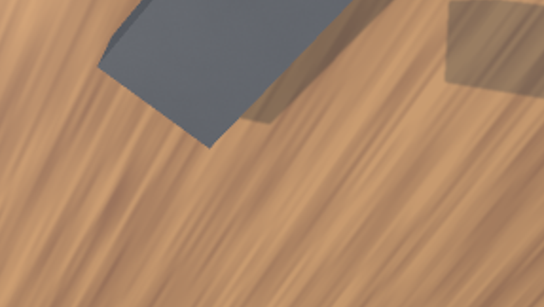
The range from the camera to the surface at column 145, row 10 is 19.6 cm.
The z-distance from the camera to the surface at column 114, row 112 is 23.3 cm.
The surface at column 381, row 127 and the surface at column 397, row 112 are 0.6 cm apart.
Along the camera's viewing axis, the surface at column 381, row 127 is 23.4 cm out.
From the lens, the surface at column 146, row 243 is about 25.6 cm away.
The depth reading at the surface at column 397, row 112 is 23.1 cm.
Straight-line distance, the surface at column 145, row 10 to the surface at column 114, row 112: 4.6 cm.
